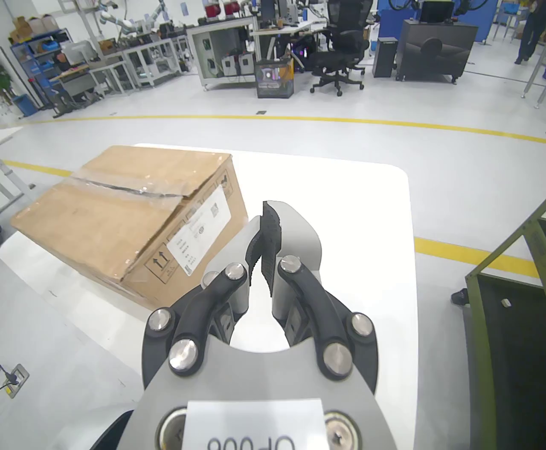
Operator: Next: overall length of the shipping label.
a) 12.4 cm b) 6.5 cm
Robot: a
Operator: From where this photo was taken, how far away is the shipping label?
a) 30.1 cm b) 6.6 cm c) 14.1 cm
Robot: a
